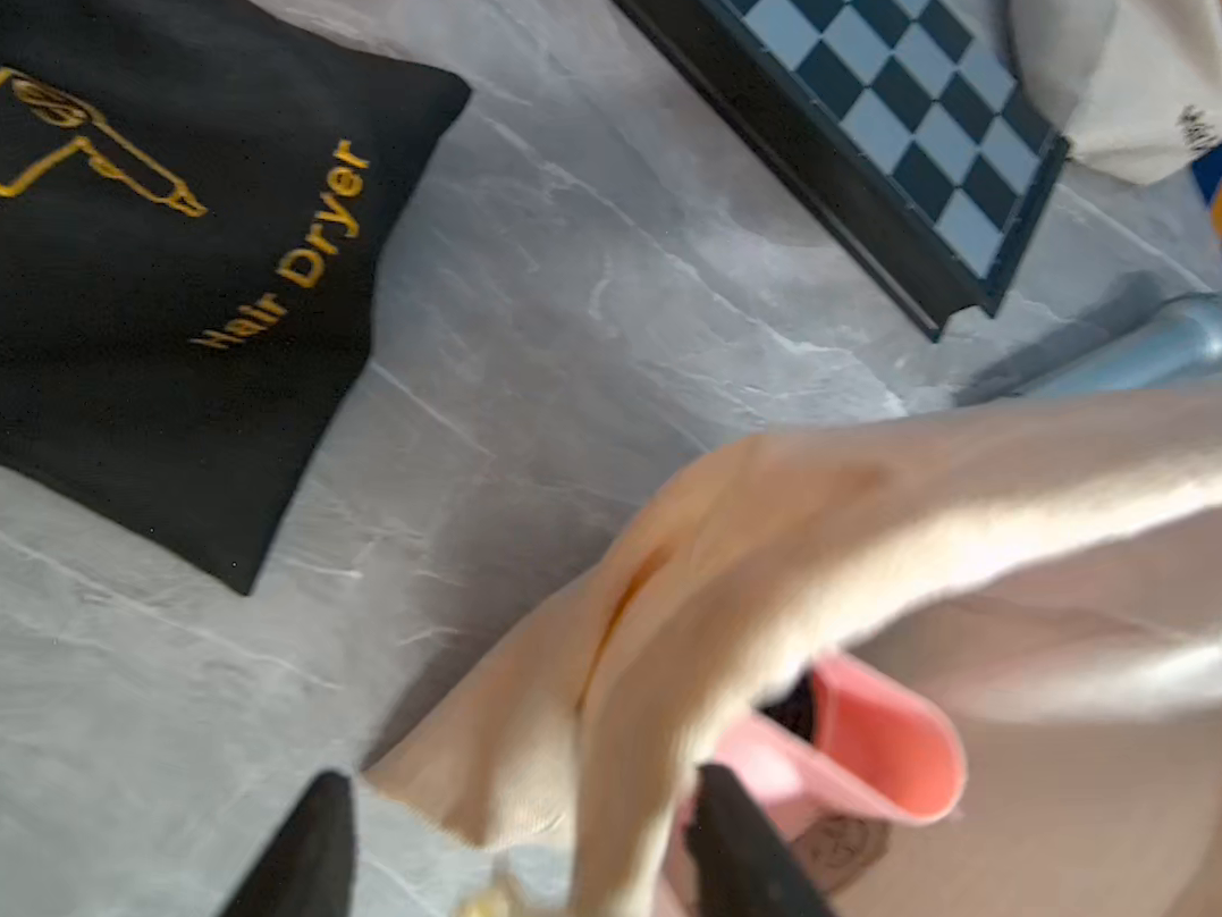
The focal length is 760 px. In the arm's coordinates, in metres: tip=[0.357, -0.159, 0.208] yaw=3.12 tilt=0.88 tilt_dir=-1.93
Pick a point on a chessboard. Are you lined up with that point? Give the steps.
Chessboard: at (816, 3)
Spot straight below the gripper: (318, 723)
Error right in the picture: about 0.229 m
Error up in the picture: about 0.334 m
Picture right, in the arm's axes = (cos(yaw), sin(yaw)) = (cos(3.12), sin(3.12)) = (-1.000, 0.022)
Picture up, in the arm's axes = (-sin(yaw), cos(yaw)) = (-0.022, -1.000)
Move = error right * picture right + error up * picture up = 0.229 * (-1.000, 0.022) + 0.334 * (-0.022, -1.000) = (-0.236, -0.329) m
Goal = tip + move = (0.357, -0.159) + (-0.236, -0.329) = (0.121, -0.488) m
Length of the move = sqrt((-0.236)^2 + (-0.329)^2) = 0.405 m
Lined up (within 0.02 m)? 0.405 >= 0.02, so no
